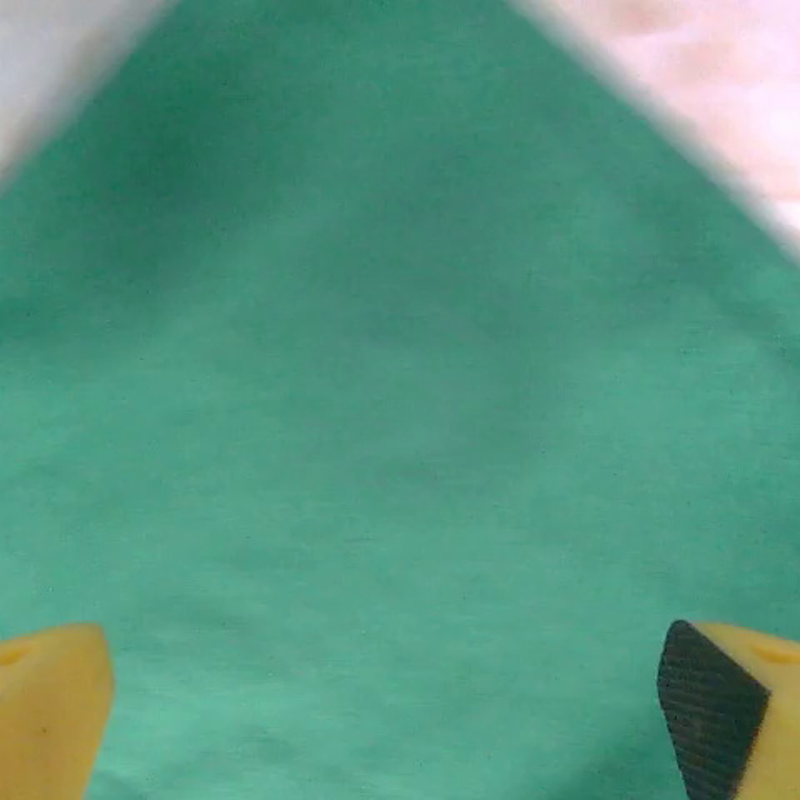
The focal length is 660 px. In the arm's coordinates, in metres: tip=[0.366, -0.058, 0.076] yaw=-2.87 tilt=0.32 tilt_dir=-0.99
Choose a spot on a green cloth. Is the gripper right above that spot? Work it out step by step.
Green cloth: at (362, 375)
Spot straight below the gripper: (416, 510)
Error right in the picture ≈ -0.013 m
Error up in the picture ≈ 0.033 m
Picture right, in the arm's axes = (cos(yaw), sin(yaw)) = (cos(-2.87), sin(-2.87)) = (-0.963, -0.268)
Picture up, in the arm's axes = (-sin(yaw), cos(yaw)) = (0.268, -0.963)
Move = error right × picture right + error up × picture up = -0.013 × (-0.963, -0.268) + 0.033 × (0.268, -0.963) = (0.021, -0.028) m
Goal = tip + move = (0.366, -0.058) + (0.021, -0.028) = (0.387, -0.086) m
Distance to move = √(0.021² + (-0.028)²) = 0.035 m
Lined up (within 0.02 m)? 0.035 ≥ 0.02, so no
